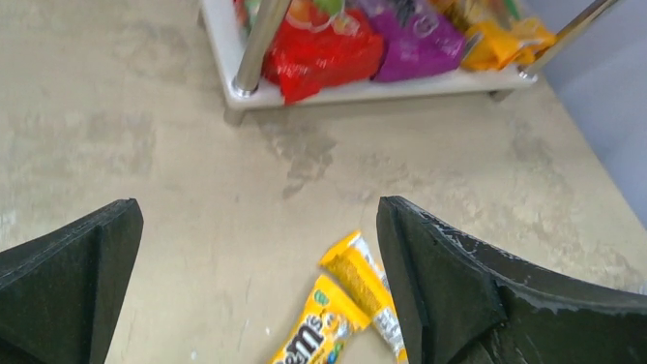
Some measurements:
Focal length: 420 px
How far should the hand move laterally to line up with the red pouch located at 321,45? Use inches.
right 2.0 inches
How far ahead, along the approach direction, is the red pouch located at 321,45 from the gripper fingers? Use inches.
11.0 inches
